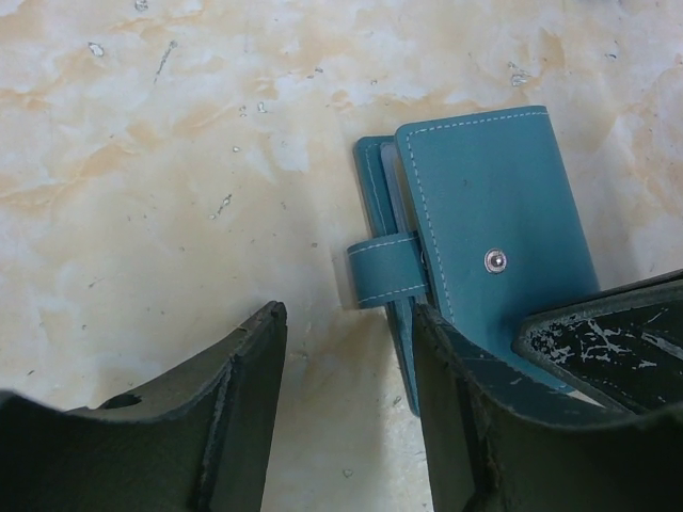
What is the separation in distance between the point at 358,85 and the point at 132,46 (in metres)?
0.082

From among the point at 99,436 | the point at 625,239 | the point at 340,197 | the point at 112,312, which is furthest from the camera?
the point at 625,239

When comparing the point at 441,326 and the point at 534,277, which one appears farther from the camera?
the point at 534,277

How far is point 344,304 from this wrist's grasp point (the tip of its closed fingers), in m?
0.012

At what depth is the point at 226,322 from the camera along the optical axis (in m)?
0.150

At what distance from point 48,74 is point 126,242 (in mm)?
63

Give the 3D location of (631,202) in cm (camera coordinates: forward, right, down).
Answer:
(20.3, 13.0, -2.4)

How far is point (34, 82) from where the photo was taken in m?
0.149

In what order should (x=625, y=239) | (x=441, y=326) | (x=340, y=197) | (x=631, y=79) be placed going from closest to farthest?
(x=441, y=326)
(x=340, y=197)
(x=625, y=239)
(x=631, y=79)

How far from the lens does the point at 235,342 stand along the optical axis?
0.107 metres

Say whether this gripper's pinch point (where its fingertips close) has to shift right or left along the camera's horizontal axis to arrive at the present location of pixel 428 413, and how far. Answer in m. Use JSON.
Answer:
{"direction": "right", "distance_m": 0.021}

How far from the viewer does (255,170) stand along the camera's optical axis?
162 mm

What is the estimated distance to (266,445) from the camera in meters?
0.119

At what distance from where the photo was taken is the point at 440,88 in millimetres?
189

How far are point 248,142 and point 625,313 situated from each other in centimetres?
13.1

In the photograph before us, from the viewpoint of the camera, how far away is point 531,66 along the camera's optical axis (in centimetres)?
20.4

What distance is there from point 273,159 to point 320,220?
0.027 m

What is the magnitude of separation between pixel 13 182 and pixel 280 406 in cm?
10.9

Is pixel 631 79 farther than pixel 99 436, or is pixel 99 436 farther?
pixel 631 79

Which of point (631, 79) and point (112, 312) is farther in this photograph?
point (631, 79)

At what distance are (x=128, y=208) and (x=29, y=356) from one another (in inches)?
2.06

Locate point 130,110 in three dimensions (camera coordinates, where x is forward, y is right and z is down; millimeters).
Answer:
(155, -71, -49)

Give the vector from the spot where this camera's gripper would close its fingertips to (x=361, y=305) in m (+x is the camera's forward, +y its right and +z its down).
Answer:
(0.006, 0.006, -0.003)

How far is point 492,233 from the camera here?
0.157m

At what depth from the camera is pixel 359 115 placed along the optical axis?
17.7 cm

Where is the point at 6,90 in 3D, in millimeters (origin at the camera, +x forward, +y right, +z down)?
(147, -107, -53)

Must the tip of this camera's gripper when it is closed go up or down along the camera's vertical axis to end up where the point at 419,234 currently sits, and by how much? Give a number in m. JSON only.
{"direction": "up", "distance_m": 0.026}
